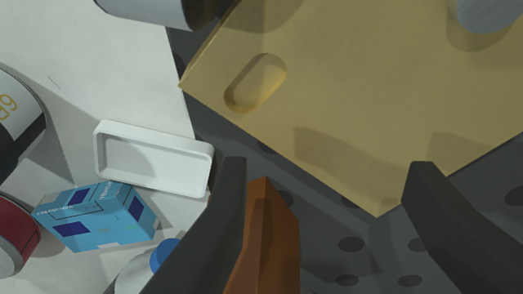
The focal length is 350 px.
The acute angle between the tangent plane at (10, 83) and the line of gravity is 0 degrees.
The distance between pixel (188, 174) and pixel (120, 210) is 55 mm.
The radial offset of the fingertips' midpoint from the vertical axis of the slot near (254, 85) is 35 mm.
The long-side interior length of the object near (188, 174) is 69 mm.
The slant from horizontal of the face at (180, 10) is 41 degrees.
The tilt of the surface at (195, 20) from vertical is 26 degrees.
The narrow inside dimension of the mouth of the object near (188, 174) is 38 mm.
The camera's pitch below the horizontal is 50 degrees.
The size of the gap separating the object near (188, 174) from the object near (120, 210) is 6 mm.
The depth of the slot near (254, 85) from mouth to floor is 7 mm.
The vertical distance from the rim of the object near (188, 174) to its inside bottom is 8 mm.
